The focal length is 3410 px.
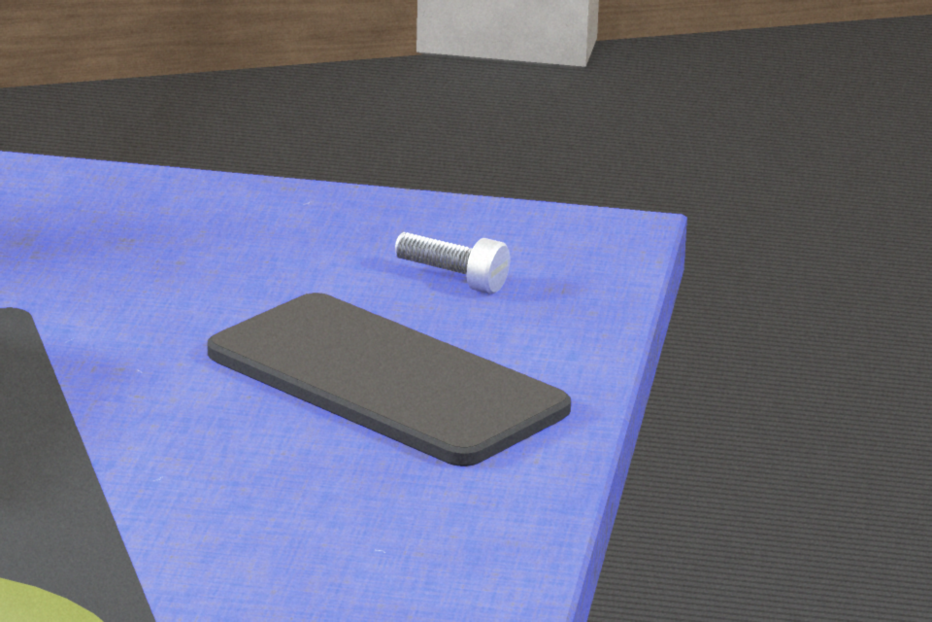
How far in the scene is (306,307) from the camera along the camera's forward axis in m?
1.428

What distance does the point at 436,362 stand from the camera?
138.4 cm

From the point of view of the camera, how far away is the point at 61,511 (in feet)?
4.200

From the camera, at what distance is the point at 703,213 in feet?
12.249

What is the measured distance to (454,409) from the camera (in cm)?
134.7

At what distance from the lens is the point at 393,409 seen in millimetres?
1346

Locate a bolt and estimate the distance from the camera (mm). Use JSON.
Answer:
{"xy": [471, 262], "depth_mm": 1454}

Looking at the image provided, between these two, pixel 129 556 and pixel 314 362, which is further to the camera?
pixel 314 362

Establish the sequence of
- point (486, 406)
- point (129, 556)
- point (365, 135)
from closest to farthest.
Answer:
point (129, 556), point (486, 406), point (365, 135)

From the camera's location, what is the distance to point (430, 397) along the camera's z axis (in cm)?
135.7

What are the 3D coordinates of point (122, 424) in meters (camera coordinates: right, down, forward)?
(-0.136, 0.045, 1.346)

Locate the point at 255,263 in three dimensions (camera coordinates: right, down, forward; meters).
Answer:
(-0.092, -0.021, 1.486)

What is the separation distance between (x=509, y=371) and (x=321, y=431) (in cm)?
8.5

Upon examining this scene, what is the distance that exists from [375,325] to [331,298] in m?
0.031

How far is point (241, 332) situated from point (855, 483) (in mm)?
1836

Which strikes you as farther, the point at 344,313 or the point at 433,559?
the point at 344,313

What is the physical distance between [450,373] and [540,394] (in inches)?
1.55

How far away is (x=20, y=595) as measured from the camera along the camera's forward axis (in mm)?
1195
